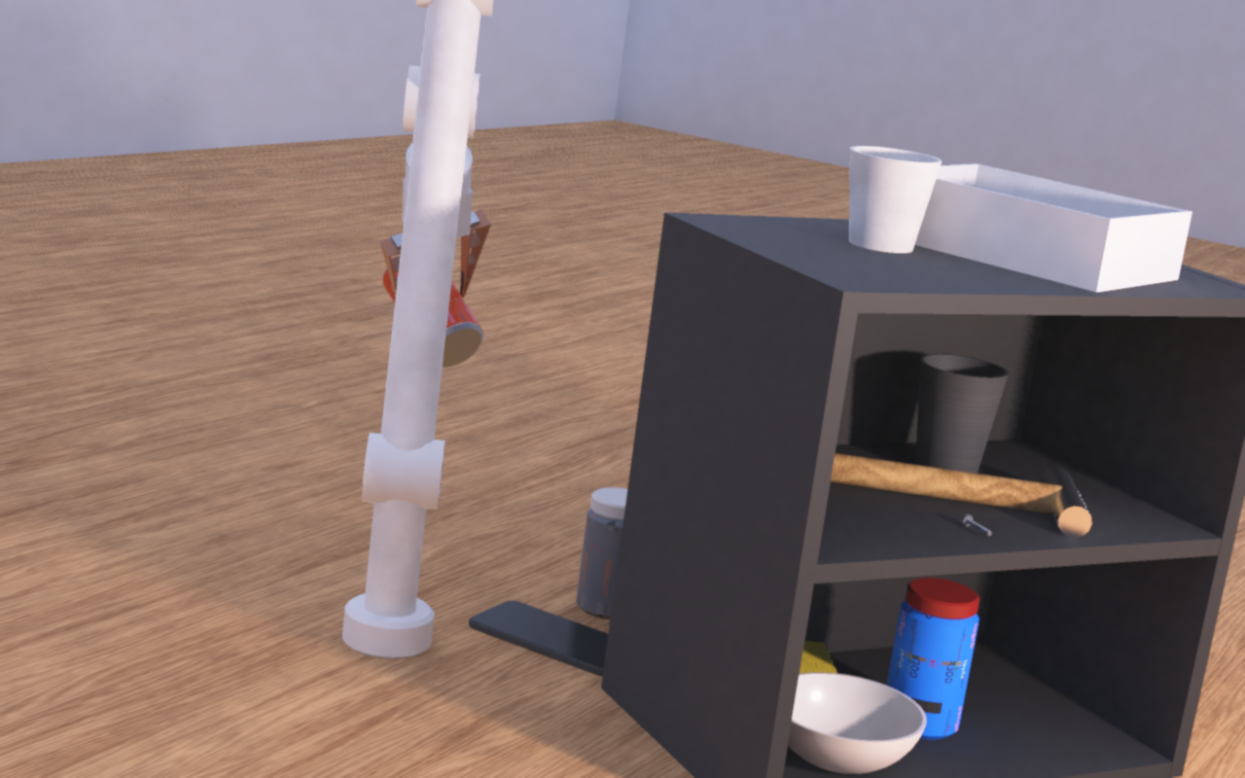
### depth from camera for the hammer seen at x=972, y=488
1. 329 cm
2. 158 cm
2

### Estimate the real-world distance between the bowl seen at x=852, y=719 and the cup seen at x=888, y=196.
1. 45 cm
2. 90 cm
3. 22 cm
1

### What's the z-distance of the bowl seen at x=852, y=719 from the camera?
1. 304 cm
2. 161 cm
2

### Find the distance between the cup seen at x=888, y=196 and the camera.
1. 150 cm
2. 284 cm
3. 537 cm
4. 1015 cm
1

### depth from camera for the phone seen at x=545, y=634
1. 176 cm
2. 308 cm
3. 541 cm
1

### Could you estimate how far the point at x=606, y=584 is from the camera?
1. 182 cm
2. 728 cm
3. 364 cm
1

